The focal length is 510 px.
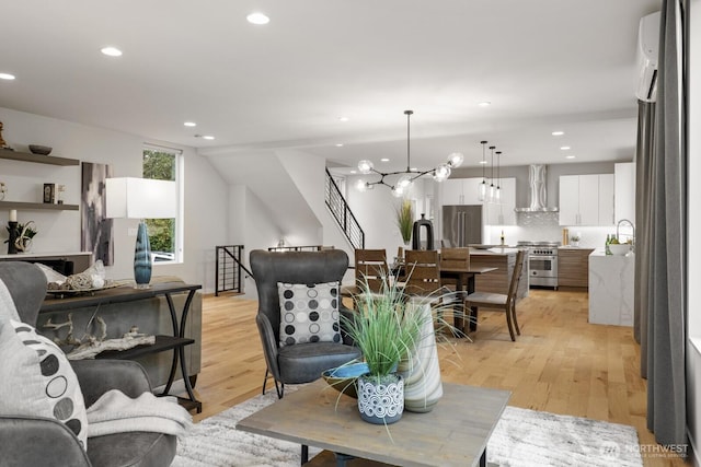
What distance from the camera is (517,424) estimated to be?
306 centimetres

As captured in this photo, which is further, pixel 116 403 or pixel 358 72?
pixel 358 72

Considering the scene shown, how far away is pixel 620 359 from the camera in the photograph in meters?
4.72

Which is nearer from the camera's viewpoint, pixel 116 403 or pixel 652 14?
pixel 116 403

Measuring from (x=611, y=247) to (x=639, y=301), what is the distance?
5.28 feet

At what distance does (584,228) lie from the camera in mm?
10414

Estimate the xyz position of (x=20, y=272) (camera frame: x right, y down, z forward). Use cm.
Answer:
(-131, 16, 202)

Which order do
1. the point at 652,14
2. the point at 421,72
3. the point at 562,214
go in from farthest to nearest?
the point at 562,214, the point at 421,72, the point at 652,14

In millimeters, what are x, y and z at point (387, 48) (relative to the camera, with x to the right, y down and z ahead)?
(288, -1451, 3998)

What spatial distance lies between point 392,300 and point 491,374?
261cm

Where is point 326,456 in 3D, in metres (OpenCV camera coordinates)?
(-0.10, 0.96, 2.20)

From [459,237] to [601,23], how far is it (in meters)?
7.68

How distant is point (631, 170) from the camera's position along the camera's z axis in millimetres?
8961

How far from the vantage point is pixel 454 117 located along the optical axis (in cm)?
643

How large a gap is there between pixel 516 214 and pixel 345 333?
8.20m

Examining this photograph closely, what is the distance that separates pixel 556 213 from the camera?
34.7 feet

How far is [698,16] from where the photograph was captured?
259 cm

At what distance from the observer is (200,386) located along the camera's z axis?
3.84 meters

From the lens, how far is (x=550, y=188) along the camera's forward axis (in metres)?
10.5

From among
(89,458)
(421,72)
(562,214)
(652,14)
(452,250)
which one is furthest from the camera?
(562,214)

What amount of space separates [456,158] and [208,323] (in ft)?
12.1

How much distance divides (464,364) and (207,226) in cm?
601
